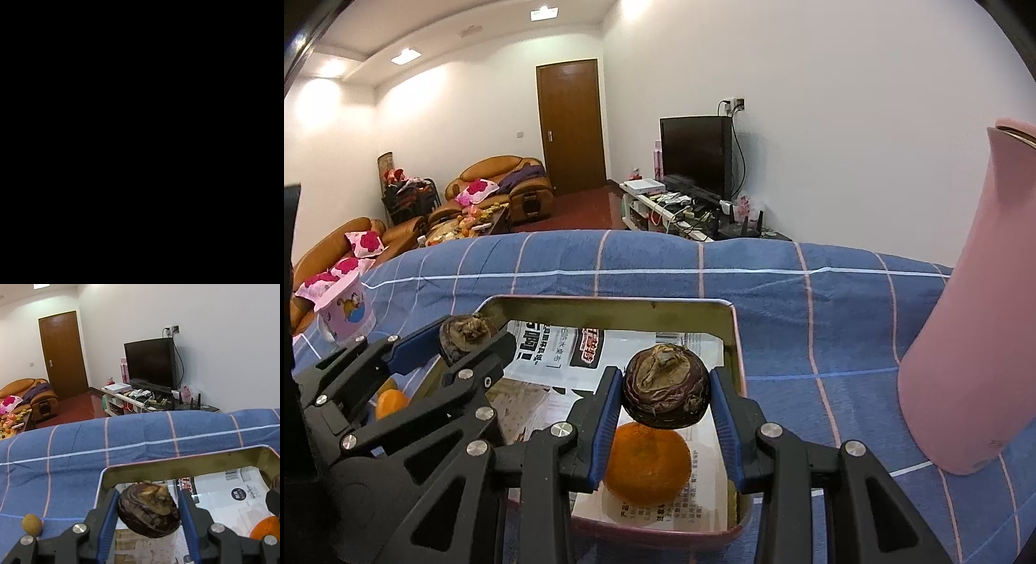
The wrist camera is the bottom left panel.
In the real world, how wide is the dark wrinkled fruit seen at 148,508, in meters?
0.033

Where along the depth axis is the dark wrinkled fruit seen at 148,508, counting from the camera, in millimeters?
99

